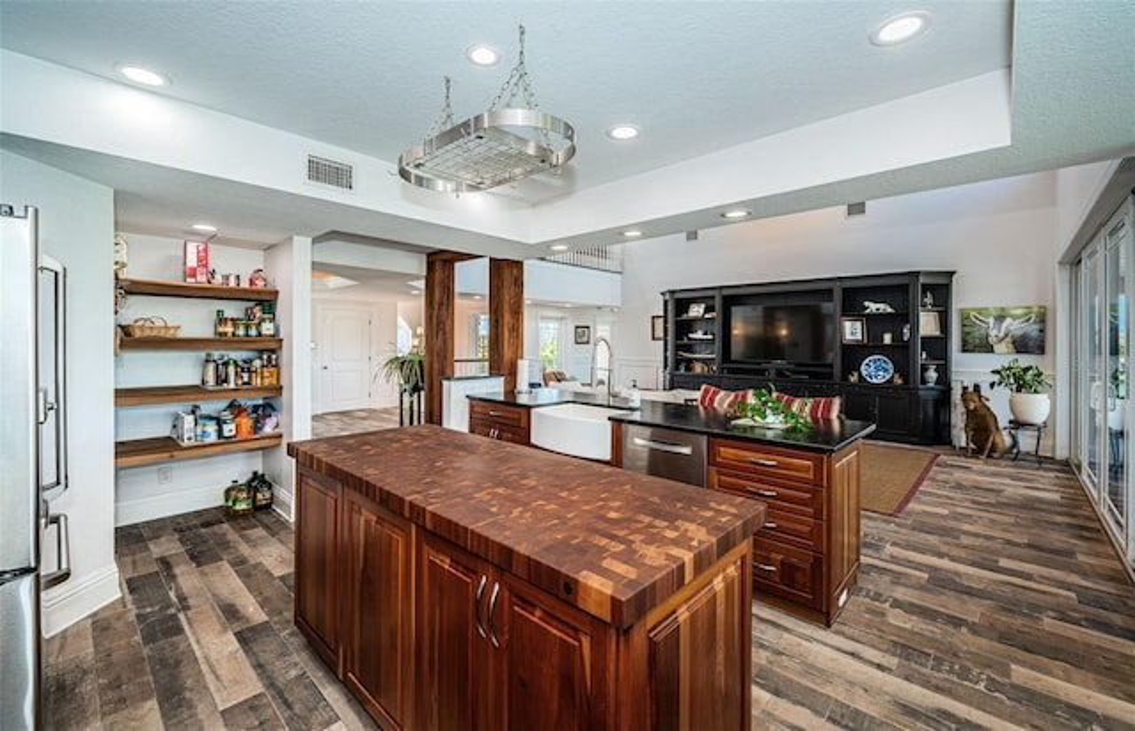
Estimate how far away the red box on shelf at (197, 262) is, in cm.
387.9
